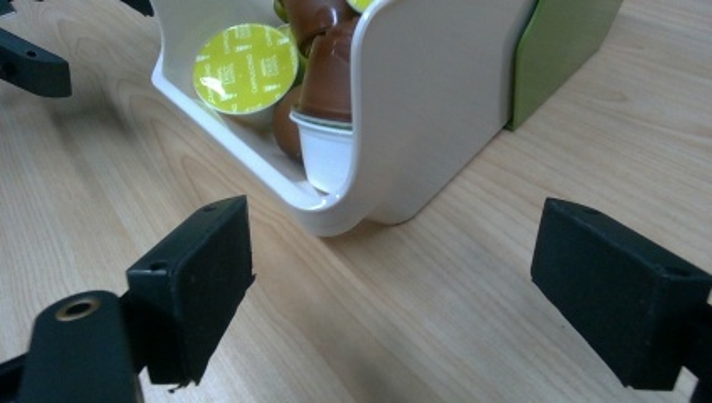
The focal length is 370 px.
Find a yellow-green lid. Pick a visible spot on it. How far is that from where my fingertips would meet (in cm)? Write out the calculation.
Where the fingertips would meet: at (384, 229), depth ≈ 11.2 cm
Yellow-green lid: at (246, 61), depth ≈ 18.2 cm
Ahead = object depth - fingertip depth = 18.2 - 11.2 = 7.0 cm
Right of the fingertips ≈ -6.3 cm
Down from the fingertips ≈ -7.9 cm
Total distance = sqrt(ahead^2 + right^2 + down^2) = sqrt(7.0^2 + (-6.3)^2 + (-7.9)^2) = 12.3 cm
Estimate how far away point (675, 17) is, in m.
0.27
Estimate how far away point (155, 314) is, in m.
0.06
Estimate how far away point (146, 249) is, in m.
0.18
